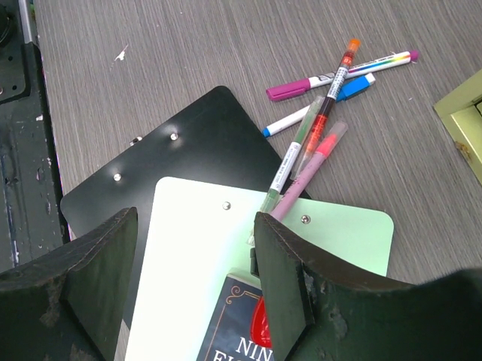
Operator: Which side of the pink marker seen at (x=323, y=150) would I tap, right or left as seen in the image, to move it farther from the dark blue book seen at (x=227, y=344)?
Robot: left
Operator: To grab the pink marker seen at (x=323, y=150), should the gripper head left or right in the camera's view?
Robot: right
